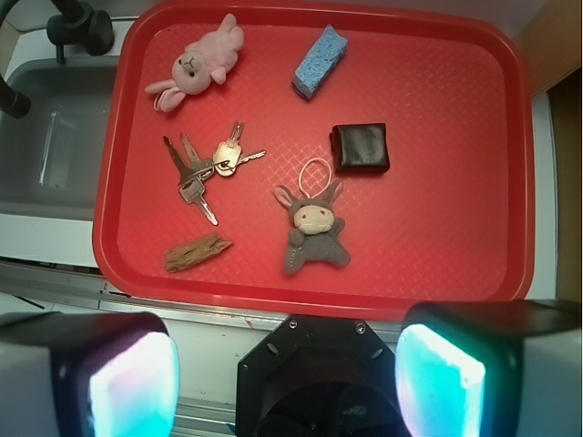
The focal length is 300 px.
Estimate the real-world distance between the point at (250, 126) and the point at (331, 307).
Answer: Around 18.4cm, point to point.
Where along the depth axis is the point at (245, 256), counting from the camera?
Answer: Roughly 27.7cm from the viewpoint.
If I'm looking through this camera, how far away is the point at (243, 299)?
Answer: That's 26.3cm.
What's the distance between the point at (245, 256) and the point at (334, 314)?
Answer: Approximately 9.4cm.
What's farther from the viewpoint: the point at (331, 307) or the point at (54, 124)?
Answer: The point at (54, 124) is deeper.
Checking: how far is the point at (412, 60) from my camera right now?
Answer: Approximately 29.0cm.
